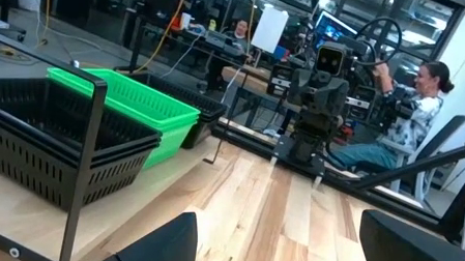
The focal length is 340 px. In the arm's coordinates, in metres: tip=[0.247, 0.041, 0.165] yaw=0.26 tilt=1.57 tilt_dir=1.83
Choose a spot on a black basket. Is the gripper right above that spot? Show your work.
Black basket: at (38, 108)
Where the gripper would land: below the image
Gap right in the image ~ -0.224 m
Gap up in the image ~ 0.272 m
Image right, in the arm's axes = (cos(yaw), sin(yaw)) = (cos(0.26), sin(0.26)) = (0.966, 0.257)
Image up, in the arm's axes = (-sin(yaw), cos(yaw)) = (-0.257, 0.966)
Move = gap right * image right + gap up * image up = -0.224 * (0.966, 0.257) + 0.272 * (-0.257, 0.966) = (-0.286, 0.205) m
Target = tip + move = (0.247, 0.041) + (-0.286, 0.205) = (-0.039, 0.246) m
Length of the move = sqrt((-0.286)**2 + 0.205**2) = 0.352 m
Lined up (within 0.02 m)? 0.352 >= 0.02, so no
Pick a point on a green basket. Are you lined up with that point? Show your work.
Green basket: at (137, 100)
Where the gripper would land: below the image
Gap right in the image ~ -0.151 m
Gap up in the image ~ 0.378 m
Image right, in the arm's axes = (cos(yaw), sin(yaw)) = (cos(0.26), sin(0.26)) = (0.966, 0.257)
Image up, in the arm's axes = (-sin(yaw), cos(yaw)) = (-0.257, 0.966)
Move = gap right * image right + gap up * image up = -0.151 * (0.966, 0.257) + 0.378 * (-0.257, 0.966) = (-0.243, 0.326) m
Target = tip + move = (0.247, 0.041) + (-0.243, 0.326) = (0.004, 0.367) m
Length of the move = sqrt((-0.243)**2 + 0.326**2) = 0.407 m
Lined up (within 0.02 m)? 0.407 >= 0.02, so no
